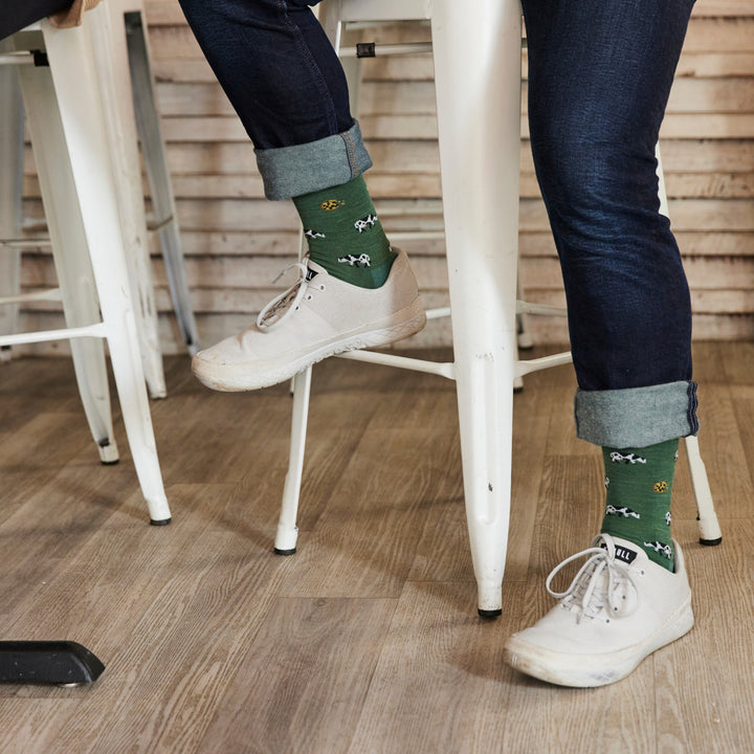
The object referred to as the sneaker sole at x=309, y=357 is roughly 0.3 m long.
The object referred to as the white sneaker at x=313, y=327 is roughly 0.3 m long.
Of the two, the stool leg at x=105, y=231 and the white shoelace at x=593, y=583, the one nearest the camera is the white shoelace.
From the image, the width of the white sneaker at x=313, y=327 is estimated at 0.1 m.
